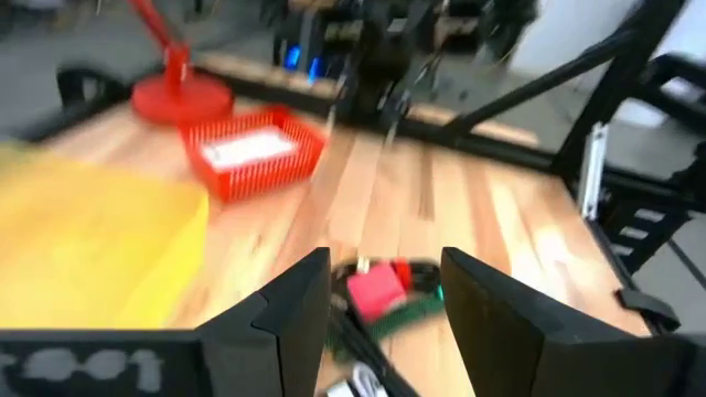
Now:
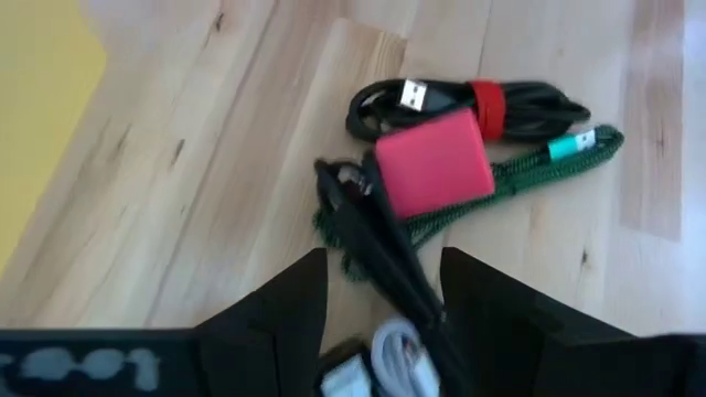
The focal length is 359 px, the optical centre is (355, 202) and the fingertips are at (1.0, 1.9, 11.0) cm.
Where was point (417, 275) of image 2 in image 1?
[375, 343]
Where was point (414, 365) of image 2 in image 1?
[377, 390]
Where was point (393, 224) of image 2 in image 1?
[360, 320]
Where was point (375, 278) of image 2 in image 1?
[352, 351]
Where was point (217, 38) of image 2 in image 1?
[259, 248]
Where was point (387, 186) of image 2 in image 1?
[354, 299]
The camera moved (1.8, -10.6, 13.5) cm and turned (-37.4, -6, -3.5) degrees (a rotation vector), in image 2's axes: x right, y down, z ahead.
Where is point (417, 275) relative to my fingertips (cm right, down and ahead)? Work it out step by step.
Same point in image 1: (375, 343)
Lens distortion: small
Without the rotation = (375, 343) rotated by (37.4, 6, 3.5) degrees = (412, 102)
Shift in y = 102 − 275 = -173 px
Pixels from centre = 102 − 202 = -100 px
Depth = (focal length × move down − pixels from centre × move ahead) / shift = (359 × (-10.6) − (-100) × 13.5) / (-173) = (-3805.4 − (-1350)) / (-173) = -2455.4 / (-173) = 14.2 cm
Right of the camera = (x − centre x) × depth / focal length = (417 − 355) × 14.2 / 359 = 2.5 cm
Down from the camera = (y − centre y) × depth / focal length = (275 − 202) × 14.2 / 359 = 2.9 cm
Offset = (right, down, depth) − fingertips = (2.5, 2.9, 14.2) − (1.0, 1.9, 11.0) = (1.5, 1.0, 3.2) cm
If I closed now, would that point be between the fingertips? no
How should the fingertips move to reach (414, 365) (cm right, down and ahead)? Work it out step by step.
Same point in image 1: (377, 390)
Lens distortion: small
Without the rotation = (377, 390) rotated by (37.4, 6, 3.5) degrees = (409, 143)
Shift in y = 143 − 365 = -222 px
Pixels from centre = 143 − 202 = -59 px
Depth = (focal length × move down − pixels from centre × move ahead) / shift = (359 × (-10.6) − (-59) × 13.5) / (-222) = (-3805.4 − (-796.5)) / (-222) = -3008.9 / (-222) = 13.6 cm
Right of the camera = (x − centre x) × depth / focal length = (414 − 355) × 13.6 / 359 = 2.2 cm
Down from the camera = (y − centre y) × depth / focal length = (365 − 202) × 13.6 / 359 = 6.2 cm
Offset = (right, down, depth) − fingertips = (2.2, 6.2, 13.6) − (1.0, 1.9, 11.0) = (1.2, 4.3, 2.6) cm
If I closed now, would that point be between the fingertips? no
